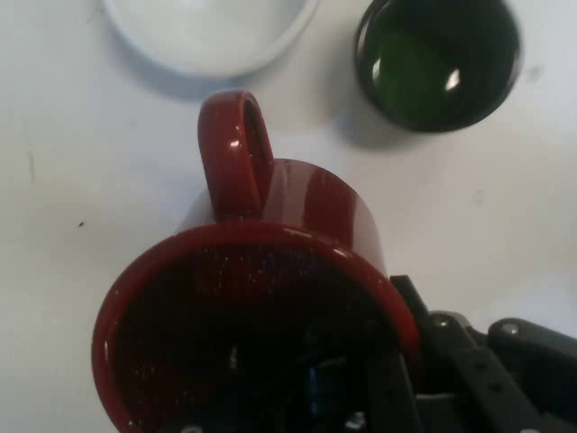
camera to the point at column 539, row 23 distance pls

around 356 mm

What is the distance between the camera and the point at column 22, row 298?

around 427 mm

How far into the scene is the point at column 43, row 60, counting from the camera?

around 400 mm

